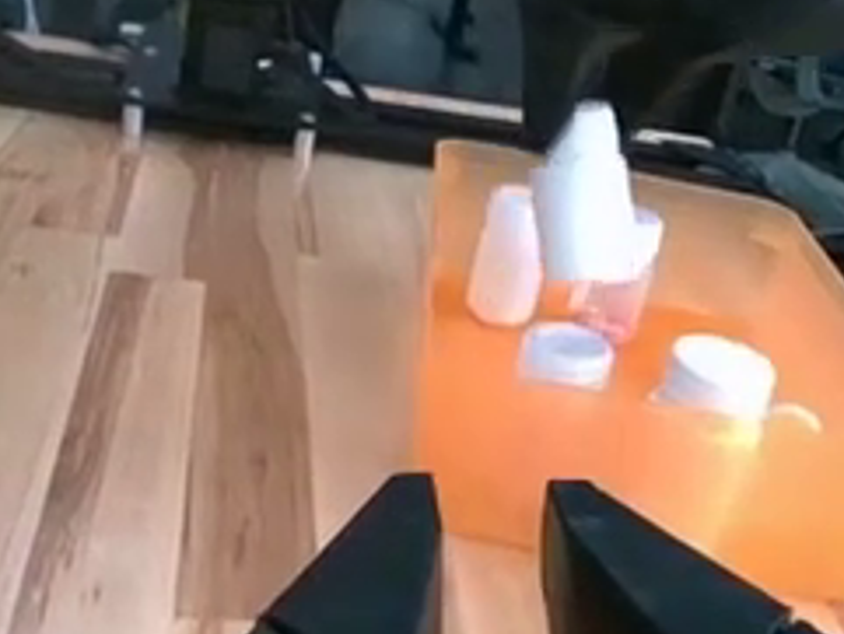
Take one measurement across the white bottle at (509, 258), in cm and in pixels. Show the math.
Real size ≈ 6.6 cm
Edges: (496, 325), (524, 188)
Size in the image = sqrt((524 - 496)^2 + (325 - 188)^2) = 140 px
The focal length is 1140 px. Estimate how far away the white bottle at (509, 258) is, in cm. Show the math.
Depth = focal length * real size / size in the image = 1140 * 6.6 / 140 = 53.7 cm
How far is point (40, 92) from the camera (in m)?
0.713
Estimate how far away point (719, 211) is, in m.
0.590
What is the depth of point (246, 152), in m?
0.713
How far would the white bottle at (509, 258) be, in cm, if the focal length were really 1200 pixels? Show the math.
Depth = focal length * real size / size in the image = 1200 * 6.6 / 140 = 56.6 cm
